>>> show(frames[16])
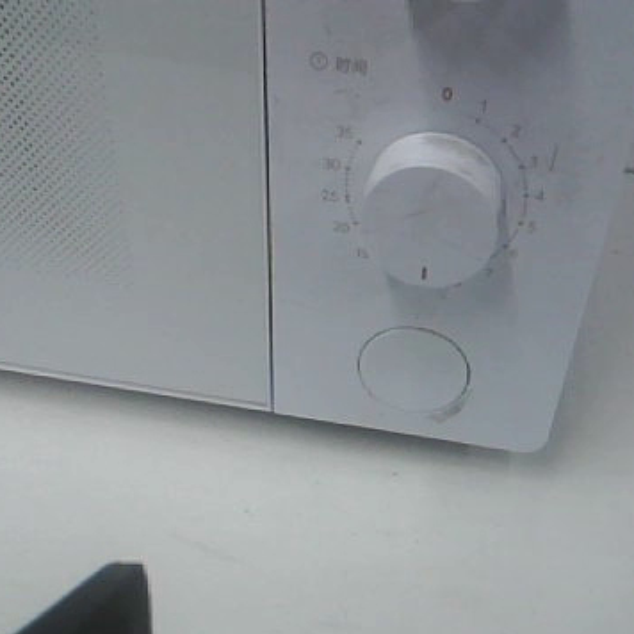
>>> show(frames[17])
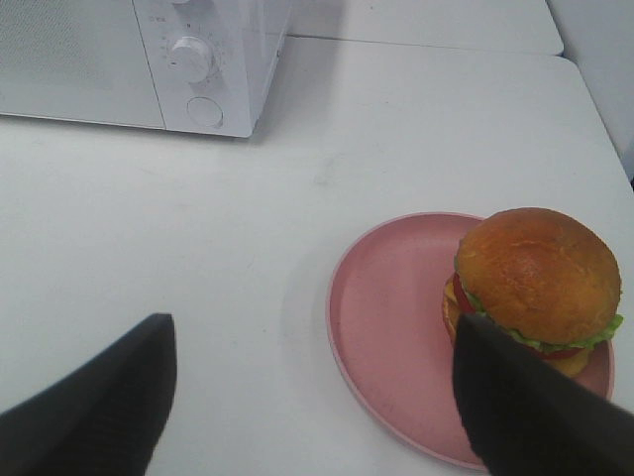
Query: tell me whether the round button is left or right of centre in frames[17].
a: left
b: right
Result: a: left
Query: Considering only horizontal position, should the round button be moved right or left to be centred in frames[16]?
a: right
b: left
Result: b: left
